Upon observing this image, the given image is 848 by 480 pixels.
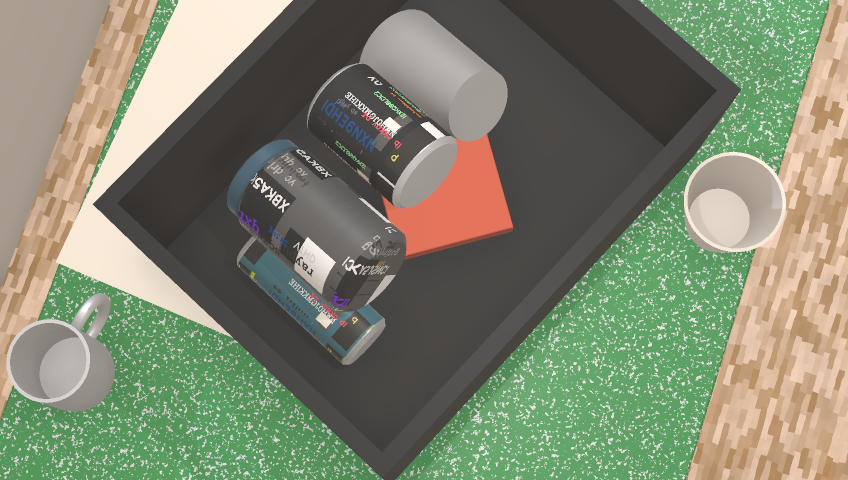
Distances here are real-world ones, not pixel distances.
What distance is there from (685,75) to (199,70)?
45.7cm

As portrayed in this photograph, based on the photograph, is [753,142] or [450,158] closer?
[450,158]

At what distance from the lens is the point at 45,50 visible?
2179 millimetres

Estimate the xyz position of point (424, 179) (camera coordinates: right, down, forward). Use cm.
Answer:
(0.0, -4.9, 131.2)

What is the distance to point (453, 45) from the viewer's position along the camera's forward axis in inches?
53.00

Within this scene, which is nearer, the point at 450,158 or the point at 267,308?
the point at 450,158

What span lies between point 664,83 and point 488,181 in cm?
19.2

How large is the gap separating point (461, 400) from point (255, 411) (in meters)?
0.213

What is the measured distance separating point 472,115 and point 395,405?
26.5 cm

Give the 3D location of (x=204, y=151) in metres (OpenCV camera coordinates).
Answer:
(-0.177, -0.071, 1.300)

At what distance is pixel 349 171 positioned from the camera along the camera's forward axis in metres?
1.441

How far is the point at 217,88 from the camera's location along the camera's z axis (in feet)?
4.037

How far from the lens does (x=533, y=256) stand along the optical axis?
142.7 centimetres

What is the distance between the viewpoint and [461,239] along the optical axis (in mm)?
1408

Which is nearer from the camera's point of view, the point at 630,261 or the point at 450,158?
the point at 450,158

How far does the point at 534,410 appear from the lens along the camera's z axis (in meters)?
1.406

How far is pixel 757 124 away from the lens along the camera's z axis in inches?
57.12
